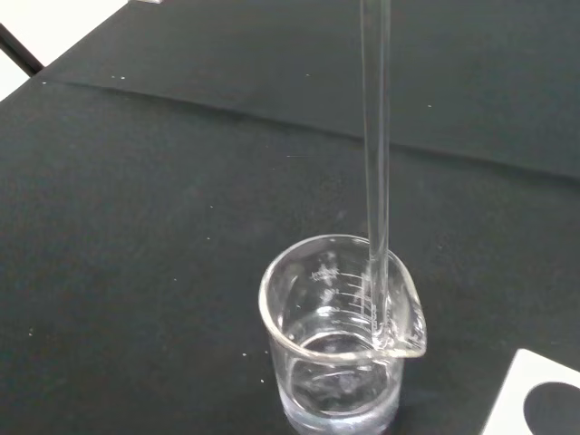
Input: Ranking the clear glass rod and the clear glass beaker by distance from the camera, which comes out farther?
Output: clear glass rod
